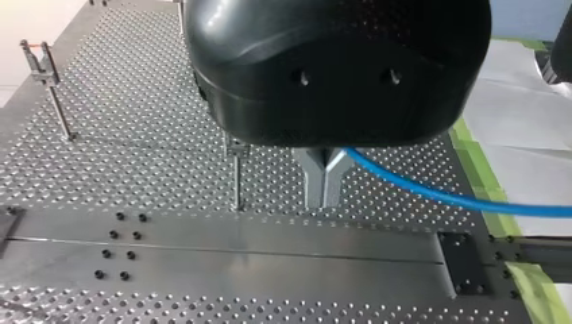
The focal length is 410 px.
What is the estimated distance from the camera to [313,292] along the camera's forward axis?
0.519 meters

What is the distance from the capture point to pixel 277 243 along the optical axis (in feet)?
1.853

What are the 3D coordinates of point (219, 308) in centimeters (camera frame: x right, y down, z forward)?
(-8.4, 16.4, 49.2)

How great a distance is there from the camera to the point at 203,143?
0.688 meters

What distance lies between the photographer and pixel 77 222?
0.556m

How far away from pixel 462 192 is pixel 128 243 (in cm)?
51.2

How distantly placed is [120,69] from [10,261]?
436 millimetres

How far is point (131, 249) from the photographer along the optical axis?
0.536 metres

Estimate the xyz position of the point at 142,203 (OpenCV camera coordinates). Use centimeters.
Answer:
(-21.1, 4.6, 58.9)

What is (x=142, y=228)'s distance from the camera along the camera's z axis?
0.560 metres

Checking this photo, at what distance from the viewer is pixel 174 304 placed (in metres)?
0.491

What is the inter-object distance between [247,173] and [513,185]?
44.5cm

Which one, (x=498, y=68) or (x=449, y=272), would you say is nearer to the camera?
(x=449, y=272)

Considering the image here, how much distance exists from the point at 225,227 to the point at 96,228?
0.171 metres

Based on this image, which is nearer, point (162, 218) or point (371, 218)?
point (162, 218)

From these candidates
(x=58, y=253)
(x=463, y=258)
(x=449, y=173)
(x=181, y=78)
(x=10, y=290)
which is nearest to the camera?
(x=10, y=290)

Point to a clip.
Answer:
[38, 57]

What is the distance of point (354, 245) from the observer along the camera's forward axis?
576 mm
